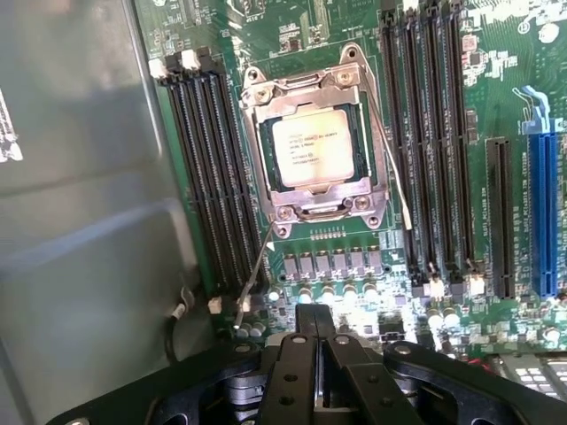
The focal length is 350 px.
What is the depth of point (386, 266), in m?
0.212
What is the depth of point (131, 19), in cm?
19.9
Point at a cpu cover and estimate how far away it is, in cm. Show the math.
Location: (323, 197)
Opposite edges: (251, 159), (382, 131)
Apparent size = √((382 - 251)² + (159 - 131)²) = 134 px
Actual size ≈ 7.7 cm
Depth = focal length × actual size / apparent size = 350 × 7.7 / 134 = 20.1 cm
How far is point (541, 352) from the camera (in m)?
0.206
